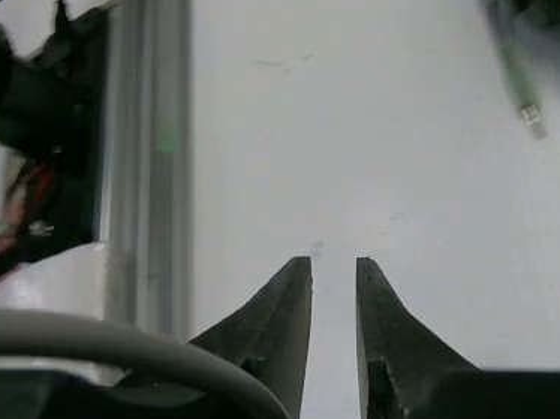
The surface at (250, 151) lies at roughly 13.6 in from the camera.
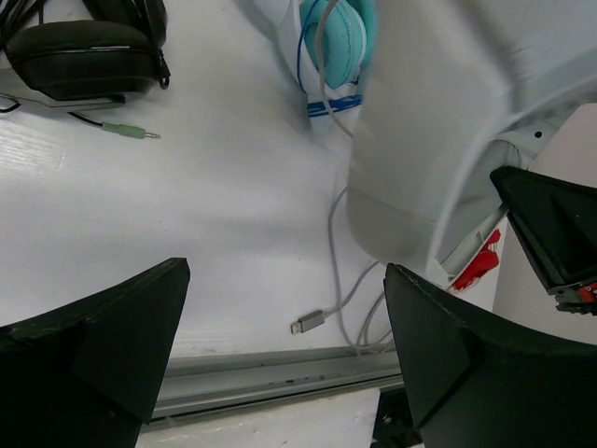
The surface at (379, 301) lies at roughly 20.3 in from the camera.
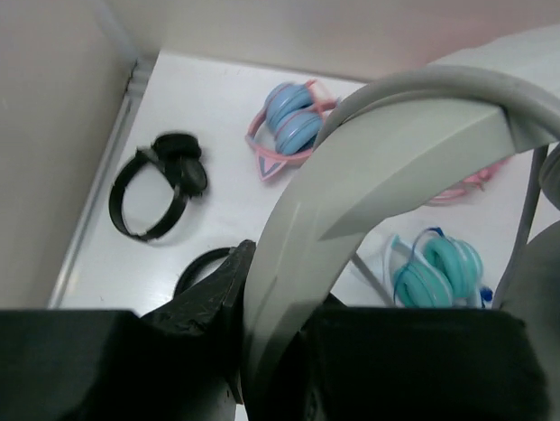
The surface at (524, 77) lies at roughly 2.5 in from the camera.
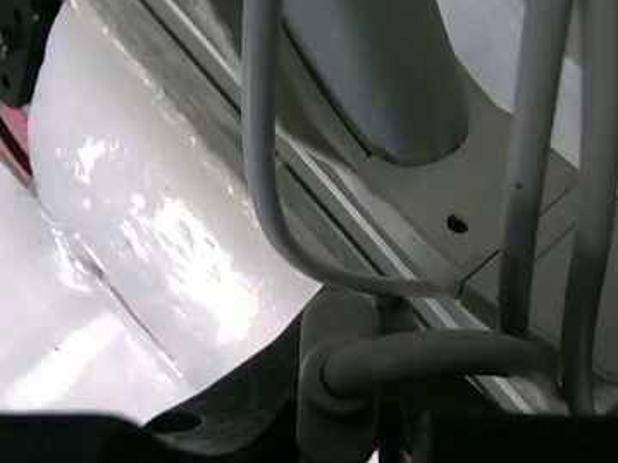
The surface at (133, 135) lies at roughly 10.5 in from the camera.
